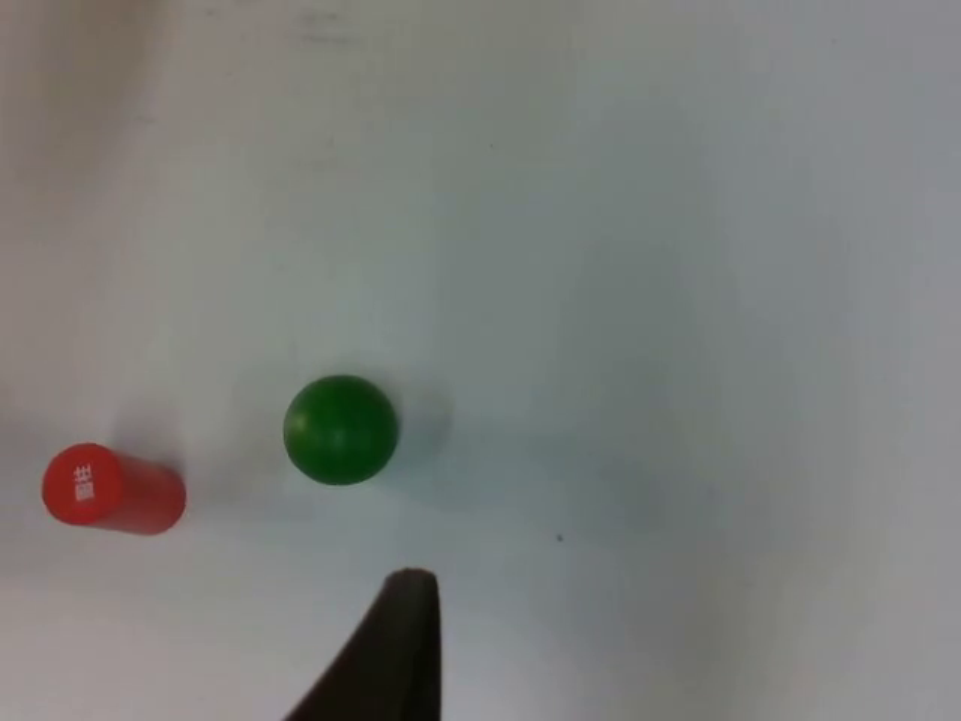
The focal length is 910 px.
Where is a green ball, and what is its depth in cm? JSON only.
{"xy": [341, 430], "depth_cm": 34.2}
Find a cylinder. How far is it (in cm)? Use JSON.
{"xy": [113, 487], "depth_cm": 31.9}
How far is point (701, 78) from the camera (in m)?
0.411
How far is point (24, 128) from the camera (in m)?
0.424
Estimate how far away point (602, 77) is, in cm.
41.4
